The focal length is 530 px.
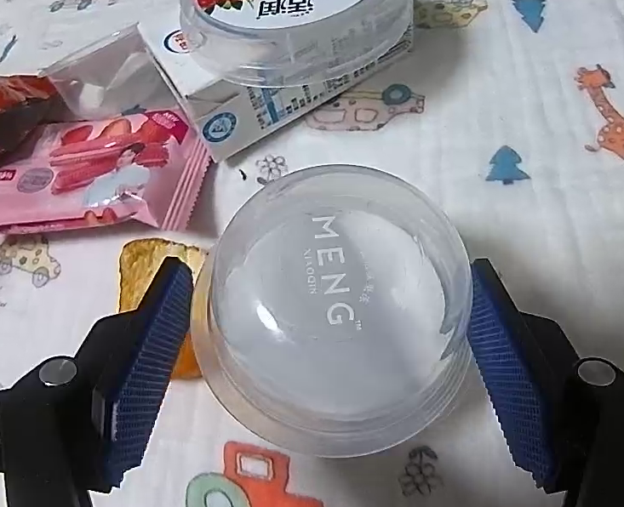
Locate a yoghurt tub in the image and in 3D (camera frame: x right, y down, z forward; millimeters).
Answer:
(297, 2), at (-5, -85, 165)

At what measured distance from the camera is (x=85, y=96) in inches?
8.81

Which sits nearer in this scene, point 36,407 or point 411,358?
point 36,407

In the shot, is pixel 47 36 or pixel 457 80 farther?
pixel 47 36

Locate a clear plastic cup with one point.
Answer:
[340, 309]

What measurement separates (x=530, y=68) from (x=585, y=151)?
50 mm

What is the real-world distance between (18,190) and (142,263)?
8.3 cm

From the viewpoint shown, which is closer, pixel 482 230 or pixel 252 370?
pixel 252 370

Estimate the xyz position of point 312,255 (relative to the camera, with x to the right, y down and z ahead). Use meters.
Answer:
(0.000, 0.001, 0.128)

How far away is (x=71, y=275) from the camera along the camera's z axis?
0.697 feet

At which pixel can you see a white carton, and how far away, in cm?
[237, 113], 19.8 cm

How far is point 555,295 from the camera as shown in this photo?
0.522 ft

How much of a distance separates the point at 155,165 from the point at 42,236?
7.6cm

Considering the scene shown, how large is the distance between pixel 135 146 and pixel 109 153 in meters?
0.013

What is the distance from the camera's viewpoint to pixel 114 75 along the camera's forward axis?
0.221 meters

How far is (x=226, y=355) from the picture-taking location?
116mm

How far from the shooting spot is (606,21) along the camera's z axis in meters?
0.204

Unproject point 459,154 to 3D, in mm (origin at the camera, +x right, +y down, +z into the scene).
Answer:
(57, -37, 194)

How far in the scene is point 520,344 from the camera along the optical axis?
3.48 inches

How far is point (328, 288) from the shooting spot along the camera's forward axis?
0.123m
